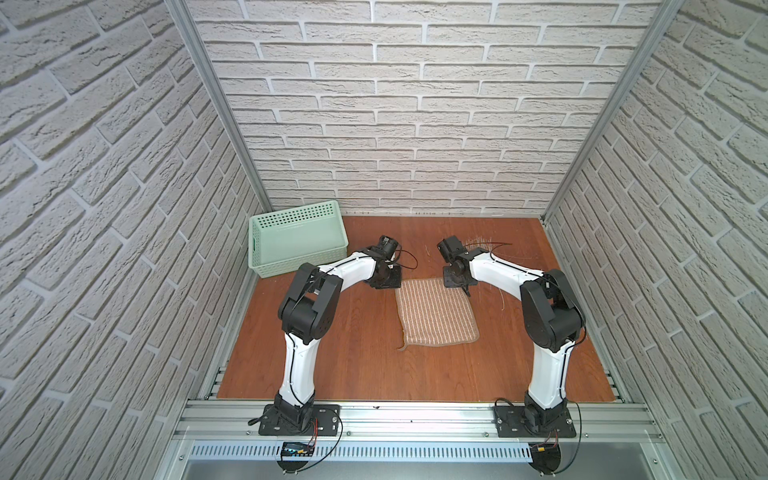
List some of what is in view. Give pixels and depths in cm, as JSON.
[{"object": "mint green perforated plastic basket", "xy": [276, 242], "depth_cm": 115.8}, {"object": "aluminium mounting rail", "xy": [410, 427], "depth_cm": 75.7}]
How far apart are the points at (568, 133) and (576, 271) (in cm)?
49.7
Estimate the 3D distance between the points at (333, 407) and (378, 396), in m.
0.121
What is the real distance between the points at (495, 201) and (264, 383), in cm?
105.9
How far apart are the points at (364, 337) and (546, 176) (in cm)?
90.1
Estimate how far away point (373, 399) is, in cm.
79.5
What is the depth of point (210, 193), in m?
0.863
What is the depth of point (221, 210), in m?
0.916
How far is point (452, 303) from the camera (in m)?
0.973
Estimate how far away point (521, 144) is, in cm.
101.6
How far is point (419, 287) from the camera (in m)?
1.010
